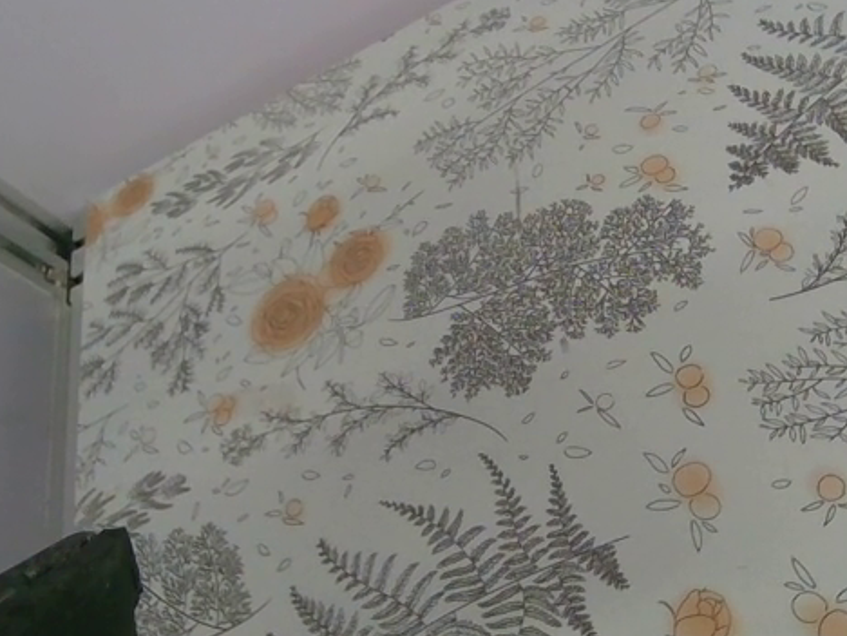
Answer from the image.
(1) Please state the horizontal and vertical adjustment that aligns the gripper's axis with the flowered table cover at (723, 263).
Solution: right by 85 mm, down by 45 mm
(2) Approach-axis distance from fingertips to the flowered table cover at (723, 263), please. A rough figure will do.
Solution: 200 mm
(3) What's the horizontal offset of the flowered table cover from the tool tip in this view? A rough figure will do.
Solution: right by 85 mm
